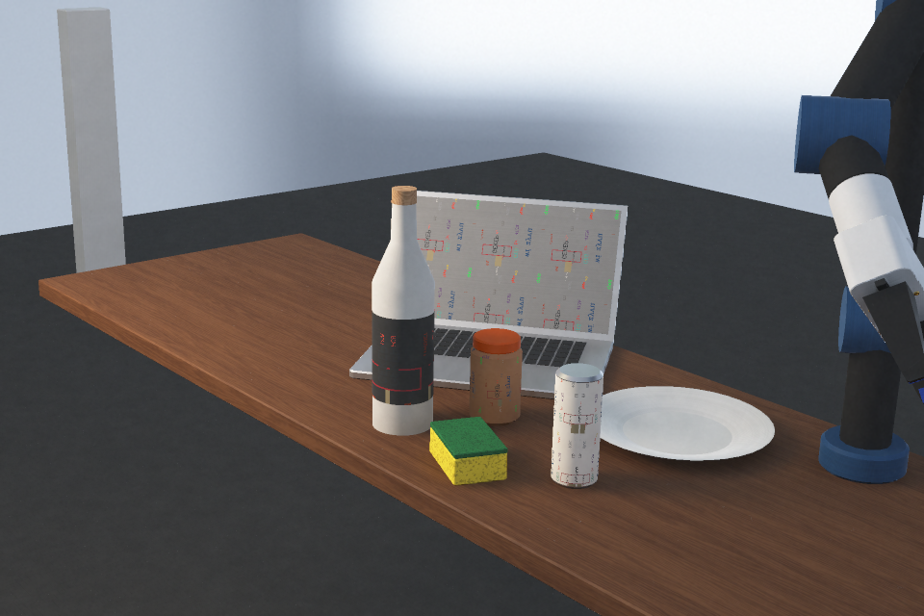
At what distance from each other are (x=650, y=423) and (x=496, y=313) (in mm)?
389

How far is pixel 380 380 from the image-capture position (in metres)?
1.55

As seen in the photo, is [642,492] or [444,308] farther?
[444,308]

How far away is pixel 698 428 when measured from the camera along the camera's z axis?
1.59 meters

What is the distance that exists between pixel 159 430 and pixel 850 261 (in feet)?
9.65

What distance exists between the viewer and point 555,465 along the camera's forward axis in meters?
1.43

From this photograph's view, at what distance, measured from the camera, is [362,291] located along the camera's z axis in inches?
83.99

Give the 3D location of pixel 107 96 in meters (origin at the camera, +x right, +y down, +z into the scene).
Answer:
(-1.318, -0.785, 4.741)

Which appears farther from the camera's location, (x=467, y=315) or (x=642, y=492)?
(x=467, y=315)

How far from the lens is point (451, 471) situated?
1.44 metres

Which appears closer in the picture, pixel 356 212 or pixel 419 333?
pixel 419 333

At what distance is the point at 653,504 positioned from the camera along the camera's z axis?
140.0 centimetres

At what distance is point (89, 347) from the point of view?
14.497 ft

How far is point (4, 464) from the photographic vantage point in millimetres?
3512

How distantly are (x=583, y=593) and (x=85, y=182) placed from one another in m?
3.91

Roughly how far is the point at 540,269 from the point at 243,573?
4.602 feet

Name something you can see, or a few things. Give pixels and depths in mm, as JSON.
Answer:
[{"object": "bottle", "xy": [403, 327], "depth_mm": 1522}, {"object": "laptop", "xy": [520, 282], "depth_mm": 1922}]

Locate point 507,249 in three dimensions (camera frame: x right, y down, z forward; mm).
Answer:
(69, -88, 1935)
